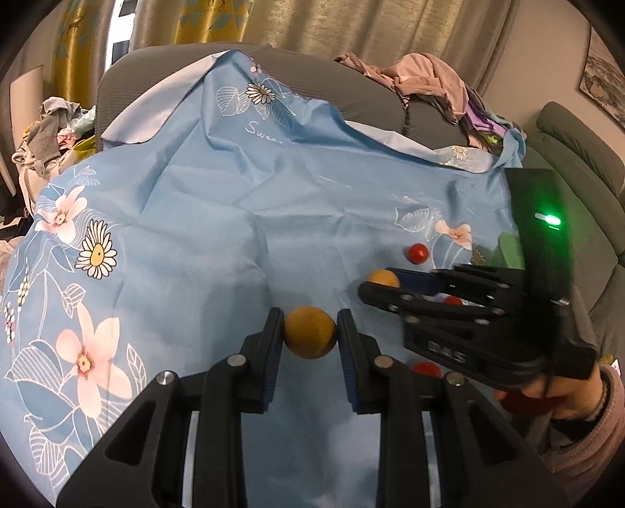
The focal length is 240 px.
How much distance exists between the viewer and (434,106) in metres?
0.545

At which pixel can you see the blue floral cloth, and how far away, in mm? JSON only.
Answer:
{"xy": [219, 218], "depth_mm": 215}

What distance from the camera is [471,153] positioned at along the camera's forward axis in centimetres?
55.7

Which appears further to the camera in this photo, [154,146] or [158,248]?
[154,146]

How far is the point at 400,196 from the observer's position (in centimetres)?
40.9

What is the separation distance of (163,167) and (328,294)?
0.931 ft

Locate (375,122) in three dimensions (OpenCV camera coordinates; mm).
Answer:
(153, -327, 513)

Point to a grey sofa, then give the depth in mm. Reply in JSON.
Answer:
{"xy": [351, 90], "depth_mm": 461}

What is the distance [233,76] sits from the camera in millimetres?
347

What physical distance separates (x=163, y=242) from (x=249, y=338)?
0.149 metres

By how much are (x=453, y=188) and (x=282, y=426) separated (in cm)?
57.2

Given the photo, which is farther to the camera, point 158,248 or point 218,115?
point 218,115

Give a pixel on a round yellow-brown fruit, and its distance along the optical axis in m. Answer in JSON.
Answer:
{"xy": [310, 332], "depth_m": 0.103}

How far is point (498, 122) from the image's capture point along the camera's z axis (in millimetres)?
516

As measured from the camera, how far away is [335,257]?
263 millimetres

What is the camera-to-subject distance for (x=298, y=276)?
0.766 ft

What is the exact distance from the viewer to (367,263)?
0.271 metres

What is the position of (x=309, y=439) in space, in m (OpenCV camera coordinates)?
(-0.003, 0.130, 0.133)

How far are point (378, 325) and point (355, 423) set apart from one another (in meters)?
0.098
